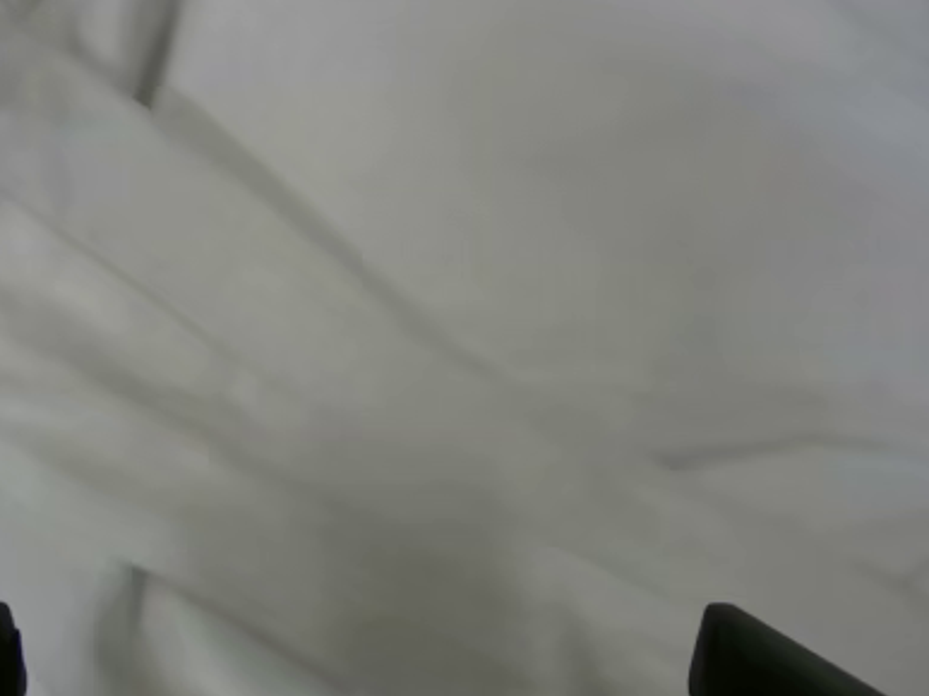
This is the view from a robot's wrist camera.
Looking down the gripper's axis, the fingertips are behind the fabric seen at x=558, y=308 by 11.9 cm.
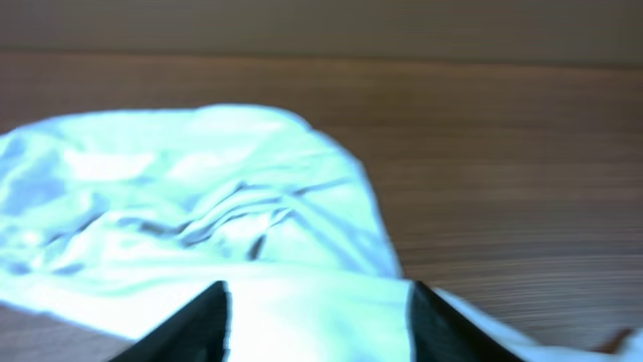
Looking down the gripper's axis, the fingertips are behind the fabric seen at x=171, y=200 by 15.5 cm.
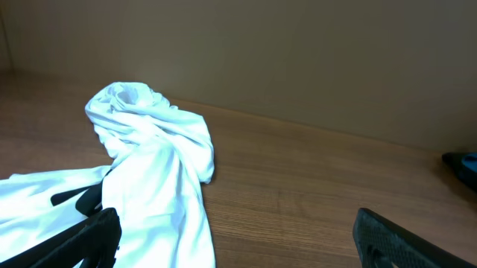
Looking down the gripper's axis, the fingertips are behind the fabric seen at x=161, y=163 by 18.8 cm.
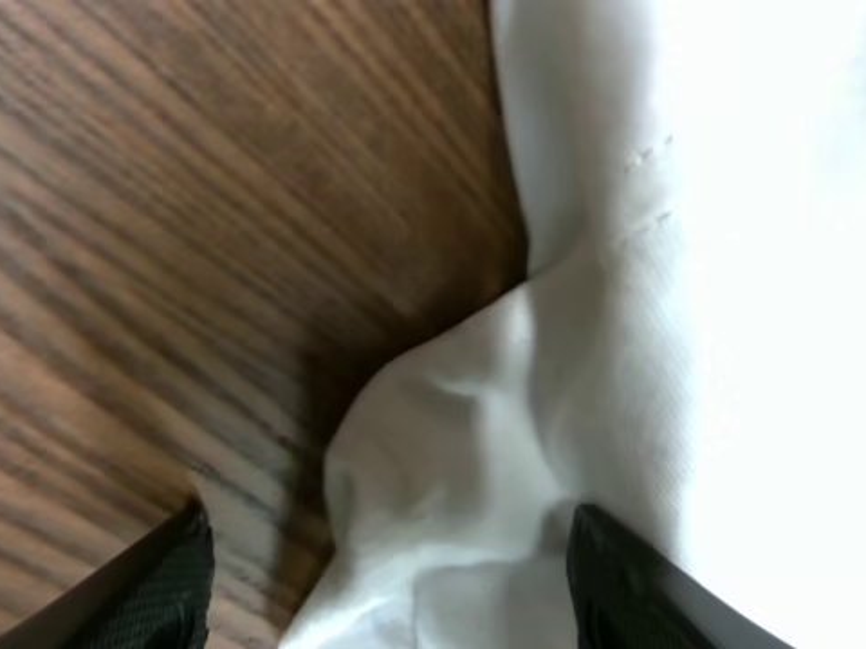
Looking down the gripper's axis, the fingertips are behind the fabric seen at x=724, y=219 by 2.0 cm.
